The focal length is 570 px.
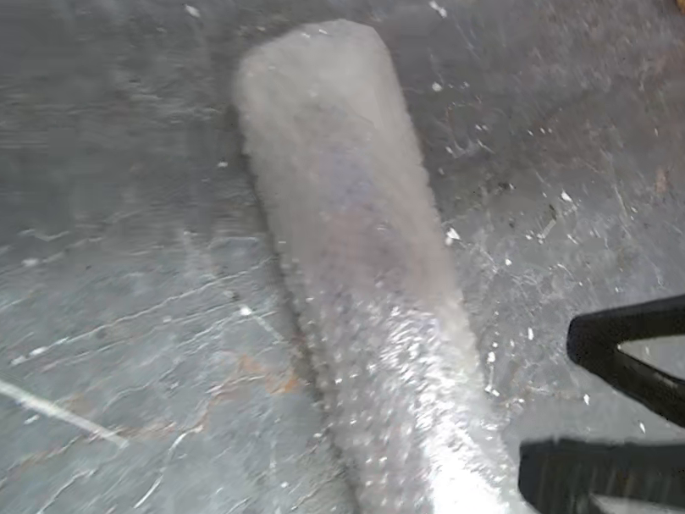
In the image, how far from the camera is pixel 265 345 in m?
0.275

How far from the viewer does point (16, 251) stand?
232mm

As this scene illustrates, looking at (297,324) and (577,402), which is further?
(577,402)

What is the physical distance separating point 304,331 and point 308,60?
114 millimetres

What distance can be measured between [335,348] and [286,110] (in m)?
0.102

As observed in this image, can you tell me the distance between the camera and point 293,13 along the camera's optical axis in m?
0.324

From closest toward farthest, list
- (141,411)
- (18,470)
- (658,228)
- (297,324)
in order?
(18,470), (141,411), (297,324), (658,228)

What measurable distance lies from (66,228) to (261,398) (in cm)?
11.1

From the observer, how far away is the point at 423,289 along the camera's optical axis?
0.259 m

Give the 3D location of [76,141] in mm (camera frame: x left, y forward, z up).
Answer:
(116, 252, 46)

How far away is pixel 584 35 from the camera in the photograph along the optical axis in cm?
45.1

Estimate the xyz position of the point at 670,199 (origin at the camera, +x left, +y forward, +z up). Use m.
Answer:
(-0.269, 0.469, 0.043)

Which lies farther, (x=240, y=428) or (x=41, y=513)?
(x=240, y=428)

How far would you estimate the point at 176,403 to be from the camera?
0.820 ft

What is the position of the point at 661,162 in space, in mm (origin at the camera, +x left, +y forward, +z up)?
(-262, 472, 71)

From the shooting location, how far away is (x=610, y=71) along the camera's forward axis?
0.460 meters

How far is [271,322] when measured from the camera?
280 millimetres

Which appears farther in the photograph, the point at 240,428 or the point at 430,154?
the point at 430,154

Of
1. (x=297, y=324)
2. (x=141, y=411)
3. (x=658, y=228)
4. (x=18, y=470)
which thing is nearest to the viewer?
(x=18, y=470)

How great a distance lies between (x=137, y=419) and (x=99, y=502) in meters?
0.034

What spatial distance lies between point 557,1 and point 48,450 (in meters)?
0.437

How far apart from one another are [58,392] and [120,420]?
0.027 metres

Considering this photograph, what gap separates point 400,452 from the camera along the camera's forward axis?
24.9 centimetres
